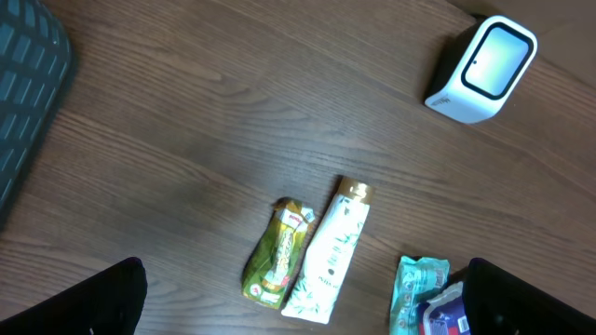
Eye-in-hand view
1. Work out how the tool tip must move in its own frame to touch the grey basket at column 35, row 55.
Left: 0.255 m, up: 0.043 m, forward: 0.237 m.
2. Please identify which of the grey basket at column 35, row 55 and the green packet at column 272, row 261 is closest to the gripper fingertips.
The green packet.
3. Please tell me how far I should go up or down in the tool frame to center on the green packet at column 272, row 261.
Down: 0.204 m.
